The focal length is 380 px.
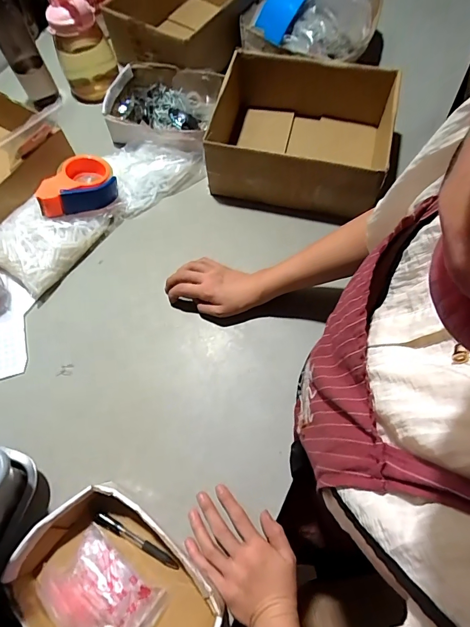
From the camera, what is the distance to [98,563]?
0.476m

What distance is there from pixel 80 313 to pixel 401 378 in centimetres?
55.9

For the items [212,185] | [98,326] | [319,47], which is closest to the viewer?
[98,326]

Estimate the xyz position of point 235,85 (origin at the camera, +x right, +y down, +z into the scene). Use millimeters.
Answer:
(0, -429, 710)

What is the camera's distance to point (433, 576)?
6.64 inches

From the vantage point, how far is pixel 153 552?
1.657ft

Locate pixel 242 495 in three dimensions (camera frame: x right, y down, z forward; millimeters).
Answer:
(11, 254, 529)

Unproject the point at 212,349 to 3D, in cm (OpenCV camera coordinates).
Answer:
(-3.7, 5.9, 61.9)

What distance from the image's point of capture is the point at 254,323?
633mm

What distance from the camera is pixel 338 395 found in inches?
11.61

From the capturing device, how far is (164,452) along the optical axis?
56.4 centimetres

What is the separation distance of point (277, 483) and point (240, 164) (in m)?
0.510

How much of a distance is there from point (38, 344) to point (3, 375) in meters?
0.073

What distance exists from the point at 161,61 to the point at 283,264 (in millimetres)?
556

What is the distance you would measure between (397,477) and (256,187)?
1.884 feet

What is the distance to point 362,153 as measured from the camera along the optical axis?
792mm

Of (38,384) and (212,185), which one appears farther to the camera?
(212,185)

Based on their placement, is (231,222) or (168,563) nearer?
(168,563)

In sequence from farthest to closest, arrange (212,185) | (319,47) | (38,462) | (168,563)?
(319,47), (212,185), (38,462), (168,563)

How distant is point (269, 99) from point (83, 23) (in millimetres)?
403

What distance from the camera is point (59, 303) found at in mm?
663

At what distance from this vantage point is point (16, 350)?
24.99 inches

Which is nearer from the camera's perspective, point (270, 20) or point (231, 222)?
point (231, 222)
